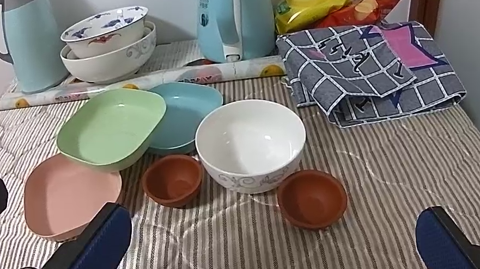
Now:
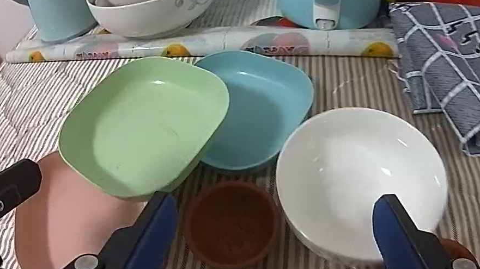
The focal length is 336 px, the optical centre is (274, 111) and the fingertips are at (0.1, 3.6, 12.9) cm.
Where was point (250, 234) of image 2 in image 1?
[185, 182]
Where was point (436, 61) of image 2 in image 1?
[305, 67]
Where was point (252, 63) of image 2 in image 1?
[182, 89]
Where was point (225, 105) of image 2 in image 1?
[162, 111]
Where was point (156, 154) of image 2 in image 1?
[119, 148]
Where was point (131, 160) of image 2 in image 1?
[104, 153]
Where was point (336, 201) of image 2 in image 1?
[238, 158]
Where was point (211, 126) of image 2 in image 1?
[153, 125]
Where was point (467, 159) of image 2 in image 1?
[339, 130]
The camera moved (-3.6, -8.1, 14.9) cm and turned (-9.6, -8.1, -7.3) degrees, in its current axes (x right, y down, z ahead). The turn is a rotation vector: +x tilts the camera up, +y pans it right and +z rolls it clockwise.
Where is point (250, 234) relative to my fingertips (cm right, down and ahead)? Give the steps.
Match in image 1: (185, 182)
Lens distortion: small
Without the rotation = (185, 182) rotated by (9.6, 8.1, 7.3) degrees = (231, 115)
Disparity in y = 115 − 234 = -119 px
Pixels from centre = 115 − 111 = 4 px
Depth = (focal length × move down − pixels from centre × move ahead) / disparity = (336 × (-8.1) − 4 × 14.9) / (-119) = (-2721.6 − 59.6) / (-119) = -2781.2 / (-119) = 23.4 cm
Right of the camera ≈ -1.7 cm
Down from the camera ≈ 9.1 cm
Offset = (right, down, depth) − fingertips = (-1.7, 9.1, 23.4) − (0.1, 3.6, 12.9) = (-1.8, 5.5, 10.5) cm
Is that point where the fingertips would close? no
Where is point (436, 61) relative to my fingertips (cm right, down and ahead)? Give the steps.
Match in image 1: (305, 67)
Lens distortion: too large to triangulate
Depth by eye ≈ 30.0 cm
Right of the camera ≈ 15.8 cm
Down from the camera ≈ -4.9 cm
Offset = (right, down, depth) − fingertips = (15.8, -4.9, 30.0) − (0.1, 3.6, 12.9) = (15.7, -8.5, 17.1) cm
Is that point where the fingertips would close? no
